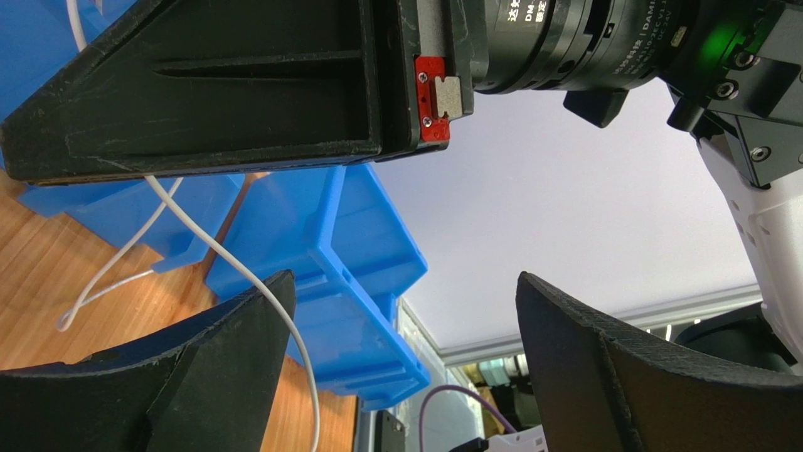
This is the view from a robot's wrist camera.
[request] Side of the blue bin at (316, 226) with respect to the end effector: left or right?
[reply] left
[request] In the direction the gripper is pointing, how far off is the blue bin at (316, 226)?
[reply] 95 mm
